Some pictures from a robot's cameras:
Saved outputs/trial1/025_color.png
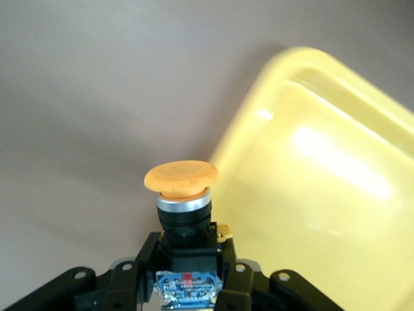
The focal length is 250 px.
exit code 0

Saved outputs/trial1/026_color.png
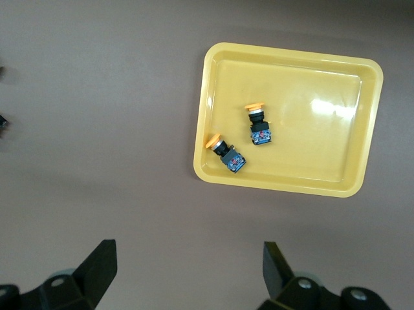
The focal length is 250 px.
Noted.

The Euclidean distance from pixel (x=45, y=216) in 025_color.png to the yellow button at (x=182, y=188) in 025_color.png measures 192 millimeters.
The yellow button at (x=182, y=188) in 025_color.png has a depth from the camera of 129 millimeters.
